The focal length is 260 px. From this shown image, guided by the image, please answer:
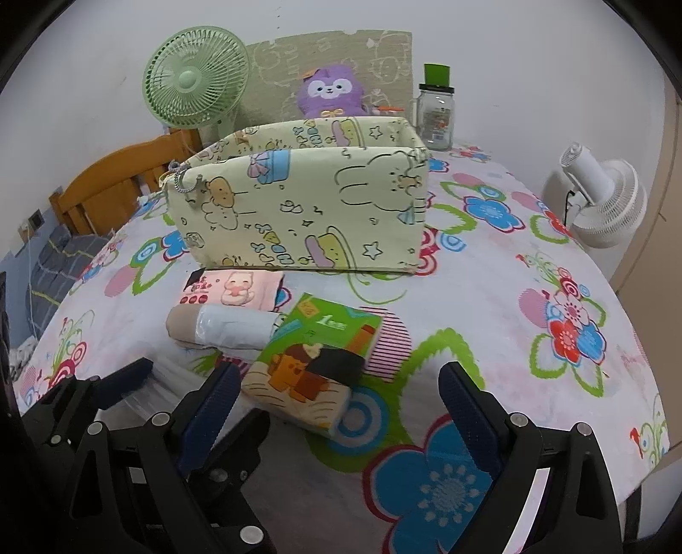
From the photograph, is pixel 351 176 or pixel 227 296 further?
pixel 227 296

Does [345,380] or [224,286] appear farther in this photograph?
[224,286]

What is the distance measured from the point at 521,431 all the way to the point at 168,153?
0.839 meters

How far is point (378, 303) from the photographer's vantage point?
0.182 m

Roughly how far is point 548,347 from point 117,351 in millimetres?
343

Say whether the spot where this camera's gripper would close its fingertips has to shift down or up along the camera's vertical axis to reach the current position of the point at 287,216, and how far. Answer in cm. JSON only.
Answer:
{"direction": "up", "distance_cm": 8.7}

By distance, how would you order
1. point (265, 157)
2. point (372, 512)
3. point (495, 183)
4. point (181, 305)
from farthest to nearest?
point (495, 183), point (181, 305), point (265, 157), point (372, 512)

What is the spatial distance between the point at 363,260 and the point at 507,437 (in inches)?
5.97

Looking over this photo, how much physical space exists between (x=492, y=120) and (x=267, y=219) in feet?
2.168

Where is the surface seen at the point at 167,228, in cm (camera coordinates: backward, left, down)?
(-30.3, 23.9, -8.9)

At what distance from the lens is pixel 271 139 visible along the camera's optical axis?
259mm

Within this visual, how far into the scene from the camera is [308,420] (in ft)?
0.351

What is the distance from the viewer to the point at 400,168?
0.448ft

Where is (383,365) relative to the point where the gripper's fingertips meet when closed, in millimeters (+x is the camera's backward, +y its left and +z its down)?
(-20, -25, 7)

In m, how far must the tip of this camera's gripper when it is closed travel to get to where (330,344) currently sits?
0.011

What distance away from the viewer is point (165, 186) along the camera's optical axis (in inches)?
5.97

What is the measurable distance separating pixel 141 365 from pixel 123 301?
120 mm

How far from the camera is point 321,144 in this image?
26.0 centimetres

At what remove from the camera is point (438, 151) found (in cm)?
44.3

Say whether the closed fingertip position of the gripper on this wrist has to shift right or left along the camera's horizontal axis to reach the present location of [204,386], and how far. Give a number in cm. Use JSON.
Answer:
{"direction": "left", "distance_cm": 5.2}

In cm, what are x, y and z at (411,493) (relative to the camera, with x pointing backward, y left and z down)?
(-9.6, -3.5, 9.8)

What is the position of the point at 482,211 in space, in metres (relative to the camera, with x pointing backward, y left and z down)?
(-0.268, -0.170, -0.096)

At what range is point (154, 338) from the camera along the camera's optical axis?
174 millimetres

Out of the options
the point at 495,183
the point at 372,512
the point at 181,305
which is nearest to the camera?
the point at 372,512

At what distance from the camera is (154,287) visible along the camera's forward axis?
21.7cm

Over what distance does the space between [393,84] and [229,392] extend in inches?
25.91
